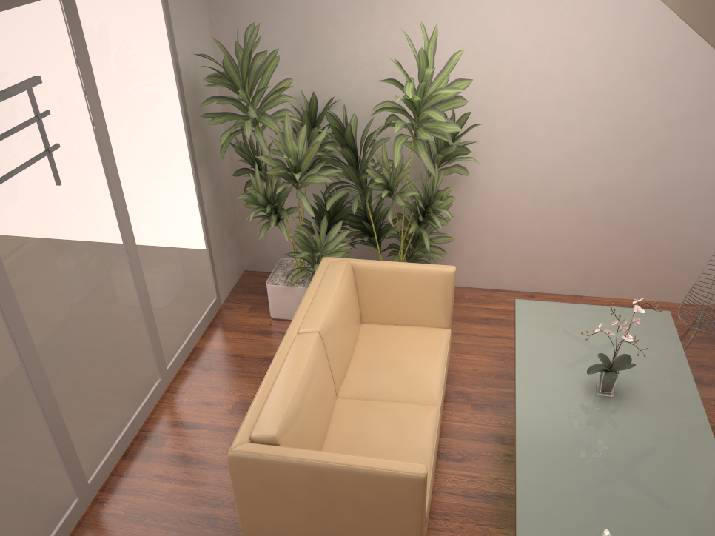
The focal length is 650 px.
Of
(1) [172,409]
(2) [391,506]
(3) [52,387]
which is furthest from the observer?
(1) [172,409]

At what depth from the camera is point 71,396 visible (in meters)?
3.30

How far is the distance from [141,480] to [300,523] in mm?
1242

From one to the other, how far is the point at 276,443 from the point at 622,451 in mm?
1614

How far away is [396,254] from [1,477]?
2.95 m

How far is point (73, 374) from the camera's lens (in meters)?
3.32

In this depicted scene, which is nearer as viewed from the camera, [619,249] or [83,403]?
[83,403]

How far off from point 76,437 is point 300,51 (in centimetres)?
297

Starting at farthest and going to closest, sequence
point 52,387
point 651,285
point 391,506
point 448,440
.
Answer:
point 651,285, point 448,440, point 52,387, point 391,506

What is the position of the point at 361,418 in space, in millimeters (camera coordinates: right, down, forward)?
(22, 810, 3457)

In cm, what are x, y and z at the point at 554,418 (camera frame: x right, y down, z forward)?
(98, 75, 321)

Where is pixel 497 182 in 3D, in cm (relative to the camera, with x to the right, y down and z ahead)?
(104, -63, 492)

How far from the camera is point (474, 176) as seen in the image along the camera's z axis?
4934 millimetres

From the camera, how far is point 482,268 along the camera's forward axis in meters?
5.29

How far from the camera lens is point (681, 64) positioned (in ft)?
14.2

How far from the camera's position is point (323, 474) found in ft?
8.85

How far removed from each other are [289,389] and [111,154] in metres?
1.64

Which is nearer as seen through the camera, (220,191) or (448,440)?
(448,440)

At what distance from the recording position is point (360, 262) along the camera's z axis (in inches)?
164

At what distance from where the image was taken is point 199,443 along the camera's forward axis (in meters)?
3.89

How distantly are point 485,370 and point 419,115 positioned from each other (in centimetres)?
174

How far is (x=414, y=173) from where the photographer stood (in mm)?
5015

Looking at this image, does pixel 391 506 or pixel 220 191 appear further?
pixel 220 191
